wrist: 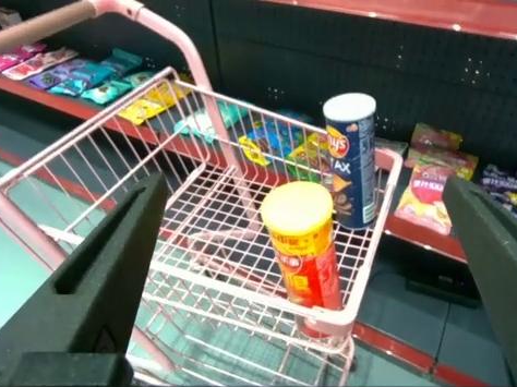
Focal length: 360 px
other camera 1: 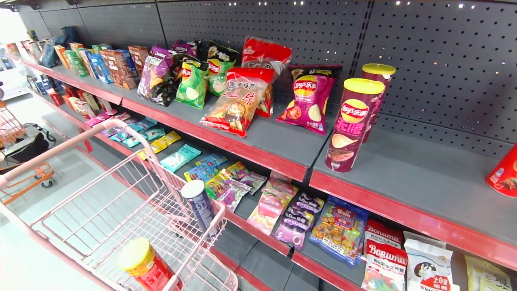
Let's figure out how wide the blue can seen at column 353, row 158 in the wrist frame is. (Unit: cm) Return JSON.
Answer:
{"estimate_cm": 6.2}
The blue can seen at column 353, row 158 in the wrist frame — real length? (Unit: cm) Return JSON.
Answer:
{"estimate_cm": 21.0}
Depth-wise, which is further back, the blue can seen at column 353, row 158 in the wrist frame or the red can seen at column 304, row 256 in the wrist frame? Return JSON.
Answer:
{"estimate": "blue can"}
